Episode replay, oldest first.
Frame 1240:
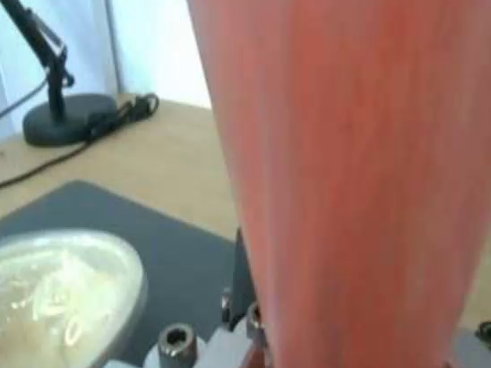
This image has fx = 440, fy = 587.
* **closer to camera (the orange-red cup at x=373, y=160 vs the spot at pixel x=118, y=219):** The orange-red cup at x=373, y=160
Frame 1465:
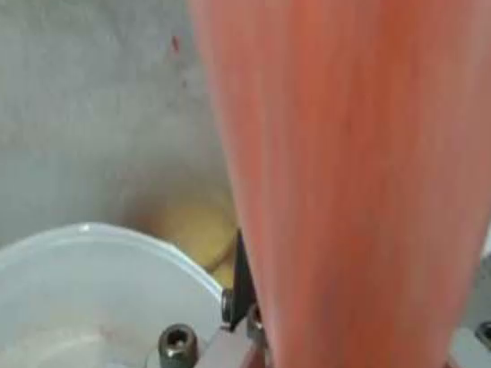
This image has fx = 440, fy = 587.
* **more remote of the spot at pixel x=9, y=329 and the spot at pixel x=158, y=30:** The spot at pixel x=9, y=329
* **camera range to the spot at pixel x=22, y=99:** 0.217 metres
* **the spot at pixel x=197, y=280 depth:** 0.292 metres
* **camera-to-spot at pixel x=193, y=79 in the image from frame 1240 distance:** 0.754 metres
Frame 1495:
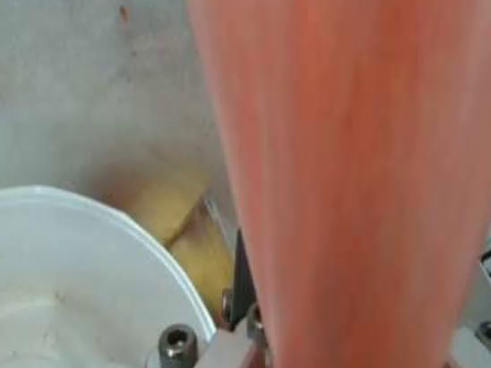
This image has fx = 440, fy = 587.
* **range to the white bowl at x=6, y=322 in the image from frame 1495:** 0.301 metres
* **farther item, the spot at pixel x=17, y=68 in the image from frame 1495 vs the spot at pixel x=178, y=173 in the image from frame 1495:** The spot at pixel x=178, y=173 in the image from frame 1495
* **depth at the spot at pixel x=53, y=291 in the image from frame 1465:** 0.280 metres
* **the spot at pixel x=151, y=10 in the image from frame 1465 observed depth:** 0.225 metres
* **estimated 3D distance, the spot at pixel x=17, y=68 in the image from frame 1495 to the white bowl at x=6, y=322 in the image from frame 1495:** 0.137 metres
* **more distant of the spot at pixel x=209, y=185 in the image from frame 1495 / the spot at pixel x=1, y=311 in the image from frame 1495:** The spot at pixel x=209, y=185 in the image from frame 1495
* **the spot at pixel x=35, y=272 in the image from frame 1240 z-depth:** 0.286 metres
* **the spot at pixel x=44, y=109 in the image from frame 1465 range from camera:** 0.229 metres
